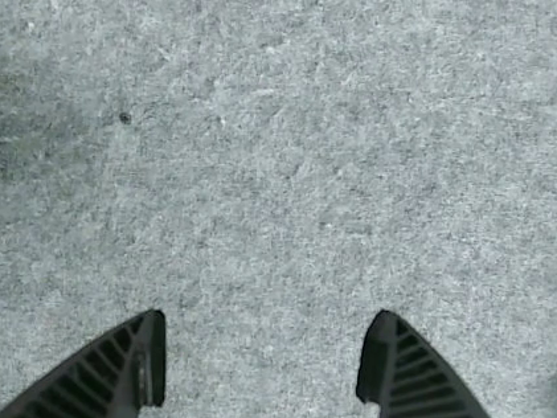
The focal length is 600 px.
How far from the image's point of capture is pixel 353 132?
0.925 ft

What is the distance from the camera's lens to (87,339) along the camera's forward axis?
0.267 metres

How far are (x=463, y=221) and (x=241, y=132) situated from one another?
109 millimetres

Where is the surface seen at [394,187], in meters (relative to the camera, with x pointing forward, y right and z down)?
(0.282, 0.053, -0.010)

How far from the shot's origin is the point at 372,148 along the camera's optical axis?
28.2 cm

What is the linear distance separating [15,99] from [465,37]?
210 mm

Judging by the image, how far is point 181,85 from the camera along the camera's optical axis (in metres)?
0.277

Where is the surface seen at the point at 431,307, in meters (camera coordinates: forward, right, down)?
(0.280, 0.069, 0.045)

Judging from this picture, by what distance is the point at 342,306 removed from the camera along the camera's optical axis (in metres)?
0.277

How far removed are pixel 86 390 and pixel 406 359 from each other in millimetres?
57

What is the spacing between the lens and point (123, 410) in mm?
103

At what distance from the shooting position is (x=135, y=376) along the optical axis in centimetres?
11.3

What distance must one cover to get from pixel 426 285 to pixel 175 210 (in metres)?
0.119

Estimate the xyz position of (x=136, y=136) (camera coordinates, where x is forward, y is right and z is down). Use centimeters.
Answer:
(27.3, -6.5, -3.3)

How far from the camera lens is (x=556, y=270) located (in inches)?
11.24

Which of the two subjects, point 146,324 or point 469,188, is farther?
point 469,188

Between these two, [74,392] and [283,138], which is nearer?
[74,392]

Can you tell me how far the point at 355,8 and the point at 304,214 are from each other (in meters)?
0.099

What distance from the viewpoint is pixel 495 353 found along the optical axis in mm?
281

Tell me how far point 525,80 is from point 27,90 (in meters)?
0.230

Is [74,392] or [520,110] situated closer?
[74,392]
